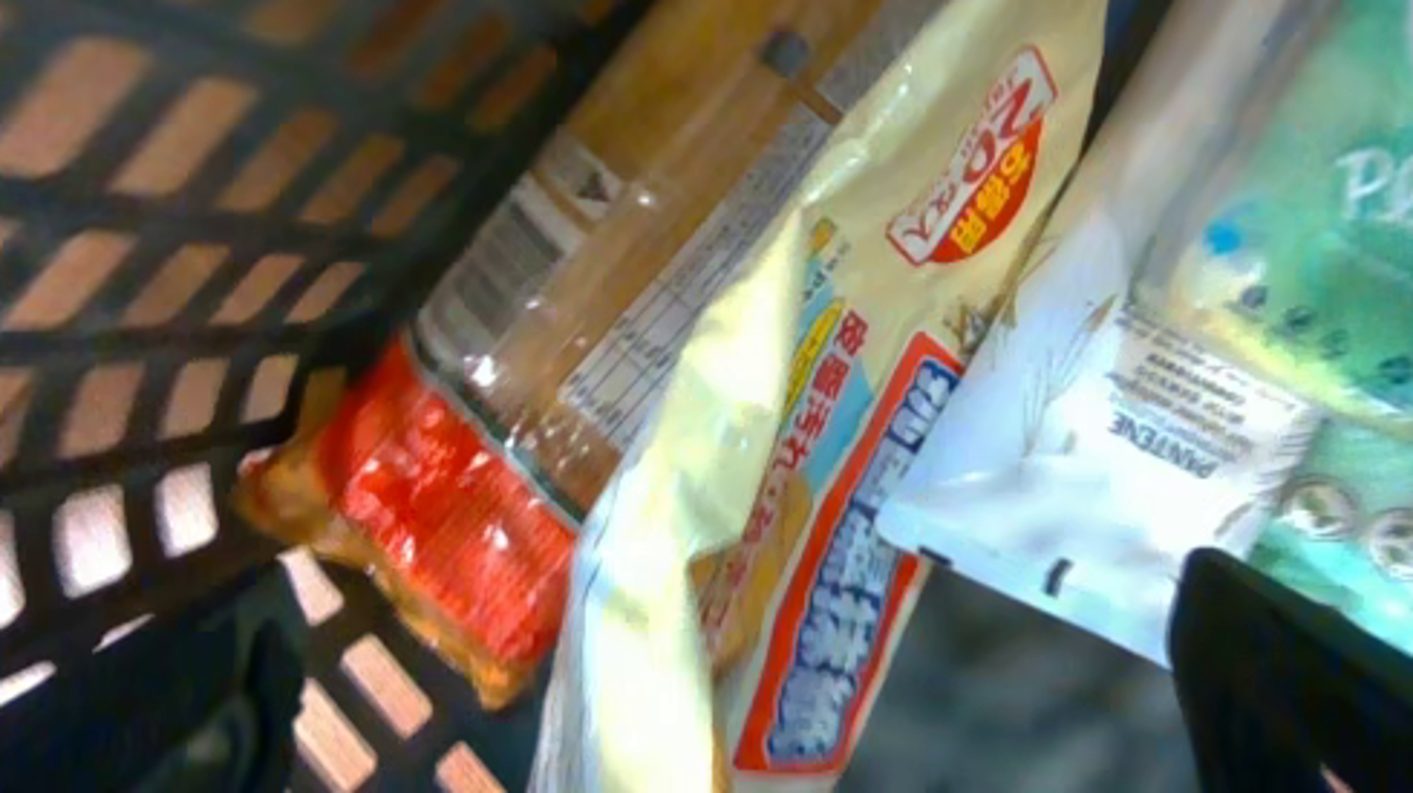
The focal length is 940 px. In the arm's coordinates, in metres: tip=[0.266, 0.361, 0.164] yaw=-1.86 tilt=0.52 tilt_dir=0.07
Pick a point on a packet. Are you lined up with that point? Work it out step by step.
Packet: at (834, 335)
Where the gripper would land: (817, 482)
Error right in the picture ≈ 0.003 m
Error up in the picture ≈ 0.026 m
Picture right, in the arm's axes = (cos(yaw), sin(yaw)) = (cos(-1.86), sin(-1.86)) = (-0.285, -0.958)
Picture up, in the arm's axes = (-sin(yaw), cos(yaw)) = (0.958, -0.285)
Move = error right × picture right + error up × picture up = 0.003 × (-0.285, -0.958) + 0.026 × (0.958, -0.285) = (0.024, -0.010) m
Goal = tip + move = (0.266, 0.361) + (0.024, -0.010) = (0.290, 0.351) m
Distance to move = √(0.024² + (-0.010)²) = 0.026 m
Lined up (within 0.02 m)? 0.026 ≥ 0.02, so no
